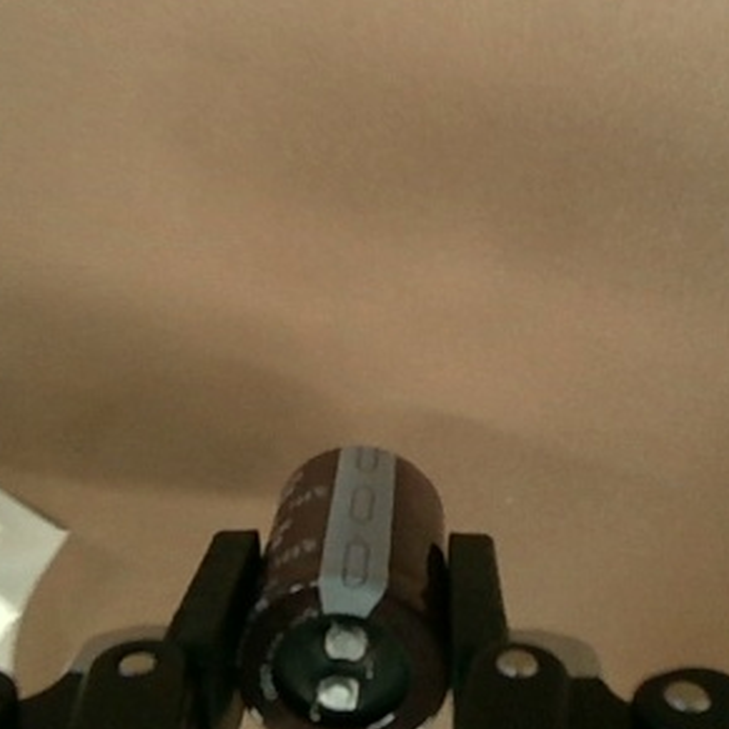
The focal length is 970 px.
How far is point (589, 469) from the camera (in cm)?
20.7
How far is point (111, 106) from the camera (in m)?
0.176
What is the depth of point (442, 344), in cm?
19.5
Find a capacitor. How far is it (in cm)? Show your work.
Pixel: (344, 642)
Edge pixels: (259, 601), (444, 601)
Apparent span = 444 - 259 = 185 px
Actual span ≈ 2.6 cm
Depth = focal length × actual span / apparent span = 970 × 2.6 / 185 = 13.6 cm
